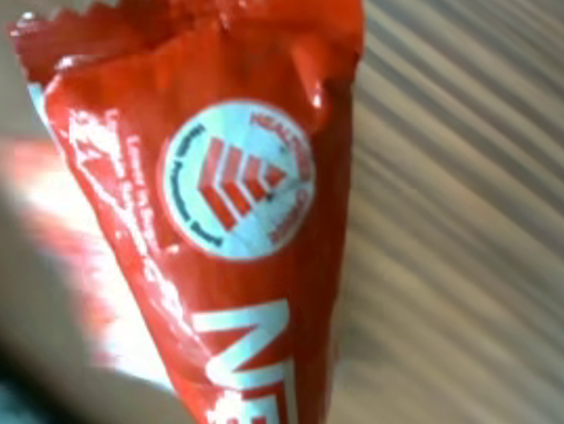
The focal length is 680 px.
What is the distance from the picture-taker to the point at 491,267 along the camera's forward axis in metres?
0.131

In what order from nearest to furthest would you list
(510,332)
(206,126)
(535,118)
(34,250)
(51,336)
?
(206,126) → (535,118) → (510,332) → (34,250) → (51,336)

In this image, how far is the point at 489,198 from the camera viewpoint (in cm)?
12.3

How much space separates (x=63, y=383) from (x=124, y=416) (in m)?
0.032

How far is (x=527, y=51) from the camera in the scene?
0.347ft

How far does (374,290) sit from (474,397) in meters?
0.033

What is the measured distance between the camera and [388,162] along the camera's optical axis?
13.1 centimetres

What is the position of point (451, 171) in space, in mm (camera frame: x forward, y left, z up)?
(124, -31, 7)

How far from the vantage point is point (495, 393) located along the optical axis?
147mm

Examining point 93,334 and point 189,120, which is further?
point 93,334

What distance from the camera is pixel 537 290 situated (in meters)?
0.128

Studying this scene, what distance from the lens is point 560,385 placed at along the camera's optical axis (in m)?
0.137

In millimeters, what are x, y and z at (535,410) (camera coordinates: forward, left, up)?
(144, -54, -42)

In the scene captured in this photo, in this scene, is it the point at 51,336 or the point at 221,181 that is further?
the point at 51,336

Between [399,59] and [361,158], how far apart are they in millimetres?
23

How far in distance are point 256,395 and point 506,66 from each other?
0.070m

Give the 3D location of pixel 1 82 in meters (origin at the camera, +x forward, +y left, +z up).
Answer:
(0.184, 0.076, 0.035)

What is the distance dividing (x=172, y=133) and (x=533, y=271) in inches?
3.50

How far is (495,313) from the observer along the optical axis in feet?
0.446

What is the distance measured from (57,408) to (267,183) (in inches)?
10.32

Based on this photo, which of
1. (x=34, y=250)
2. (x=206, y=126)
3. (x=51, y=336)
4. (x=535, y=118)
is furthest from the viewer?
(x=51, y=336)

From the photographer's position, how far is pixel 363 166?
0.134 meters

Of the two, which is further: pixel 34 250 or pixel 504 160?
pixel 34 250
